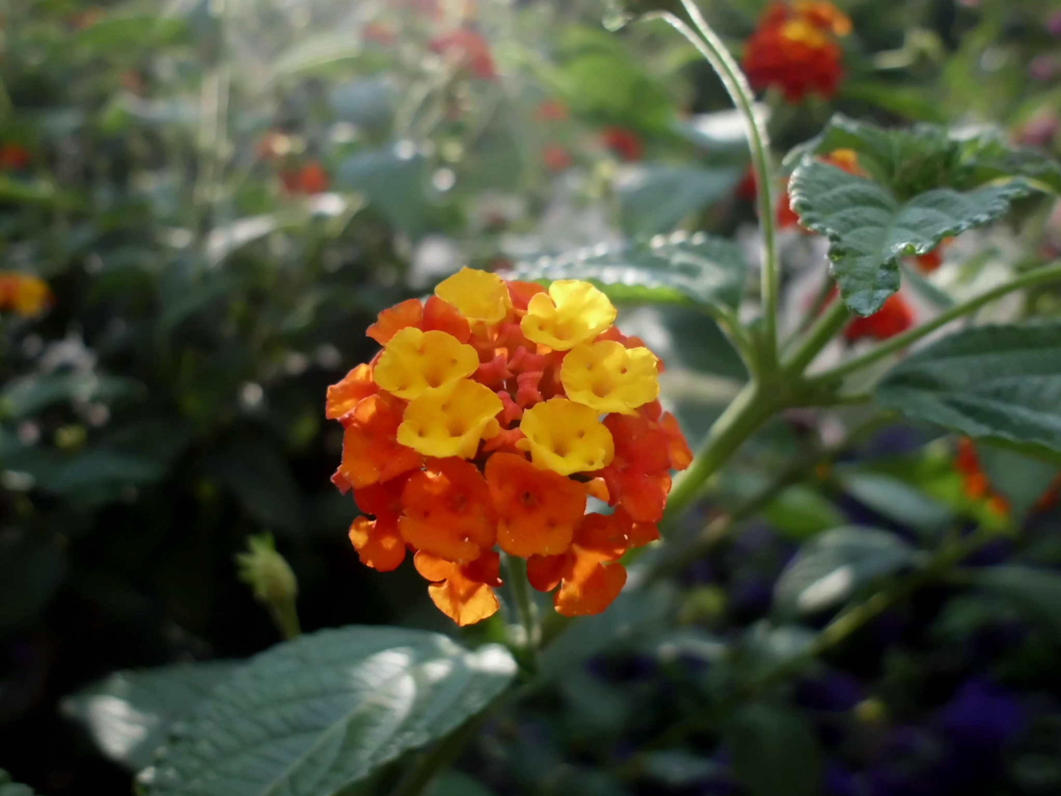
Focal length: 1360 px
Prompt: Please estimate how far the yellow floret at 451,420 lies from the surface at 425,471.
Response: 0.5 centimetres

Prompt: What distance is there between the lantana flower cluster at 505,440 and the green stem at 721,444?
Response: 3.4 centimetres

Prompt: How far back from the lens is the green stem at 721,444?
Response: 13.4 centimetres

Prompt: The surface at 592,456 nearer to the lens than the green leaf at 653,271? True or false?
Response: True

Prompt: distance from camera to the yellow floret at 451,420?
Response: 10.7 centimetres

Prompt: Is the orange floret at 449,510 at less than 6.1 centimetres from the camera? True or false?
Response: False

